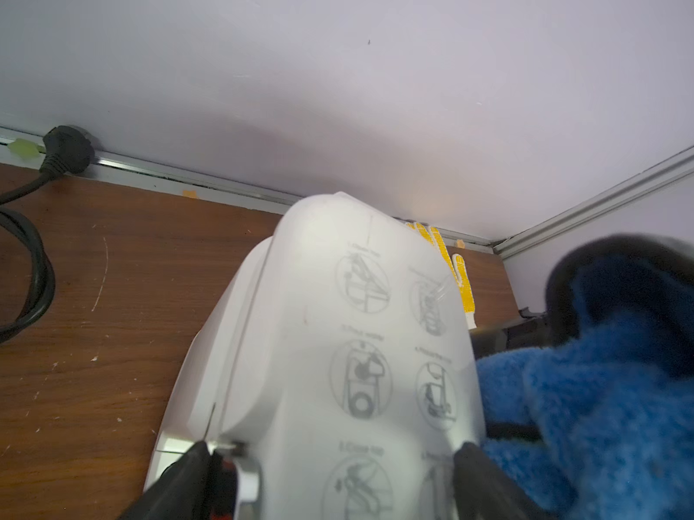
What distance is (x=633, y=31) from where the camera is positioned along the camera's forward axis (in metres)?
0.287

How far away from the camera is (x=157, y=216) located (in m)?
0.304

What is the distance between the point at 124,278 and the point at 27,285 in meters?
0.067

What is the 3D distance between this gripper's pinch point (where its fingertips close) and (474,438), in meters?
0.049

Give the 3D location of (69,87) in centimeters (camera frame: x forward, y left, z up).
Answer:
(24.2, 24.0, 13.9)

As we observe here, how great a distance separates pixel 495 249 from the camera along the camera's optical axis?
689mm

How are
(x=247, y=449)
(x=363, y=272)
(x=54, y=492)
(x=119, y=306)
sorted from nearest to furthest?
(x=247, y=449) < (x=363, y=272) < (x=54, y=492) < (x=119, y=306)

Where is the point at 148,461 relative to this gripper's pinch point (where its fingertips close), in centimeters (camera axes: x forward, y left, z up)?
(13.3, 16.0, -10.3)

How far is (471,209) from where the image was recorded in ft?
1.779

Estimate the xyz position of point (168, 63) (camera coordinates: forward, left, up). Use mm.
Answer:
(241, 150, 154)

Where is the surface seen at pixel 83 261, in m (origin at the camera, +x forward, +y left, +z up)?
(0.253, 0.243, -0.001)

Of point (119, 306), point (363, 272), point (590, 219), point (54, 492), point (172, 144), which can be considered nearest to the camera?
point (363, 272)

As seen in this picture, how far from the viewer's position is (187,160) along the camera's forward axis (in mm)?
333

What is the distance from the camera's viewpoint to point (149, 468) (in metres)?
0.224

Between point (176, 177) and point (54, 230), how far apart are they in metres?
0.127

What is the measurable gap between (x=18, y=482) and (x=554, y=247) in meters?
0.792

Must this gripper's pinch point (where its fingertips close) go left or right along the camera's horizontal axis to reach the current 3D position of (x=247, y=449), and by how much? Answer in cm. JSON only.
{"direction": "left", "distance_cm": 2.0}

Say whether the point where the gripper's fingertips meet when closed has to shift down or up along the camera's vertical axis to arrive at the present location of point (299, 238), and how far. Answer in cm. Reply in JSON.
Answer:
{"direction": "up", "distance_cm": 6.1}

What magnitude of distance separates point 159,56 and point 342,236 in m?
0.245

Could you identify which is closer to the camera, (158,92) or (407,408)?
(407,408)

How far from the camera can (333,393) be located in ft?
0.265

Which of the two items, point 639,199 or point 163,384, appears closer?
point 163,384

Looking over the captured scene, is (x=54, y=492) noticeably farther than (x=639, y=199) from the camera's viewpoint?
No

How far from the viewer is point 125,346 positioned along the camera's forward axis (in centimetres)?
24.6

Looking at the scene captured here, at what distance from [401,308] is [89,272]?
294 mm

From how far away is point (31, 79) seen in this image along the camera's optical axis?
0.230m

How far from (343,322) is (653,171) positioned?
2.120 ft
